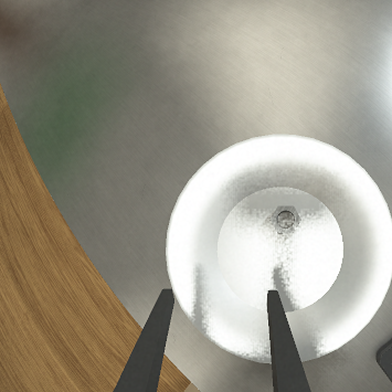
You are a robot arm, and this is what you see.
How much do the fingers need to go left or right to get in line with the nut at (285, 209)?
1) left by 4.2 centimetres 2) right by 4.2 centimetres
2
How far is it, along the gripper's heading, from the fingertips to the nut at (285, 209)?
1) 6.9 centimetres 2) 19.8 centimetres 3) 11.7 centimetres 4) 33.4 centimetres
1
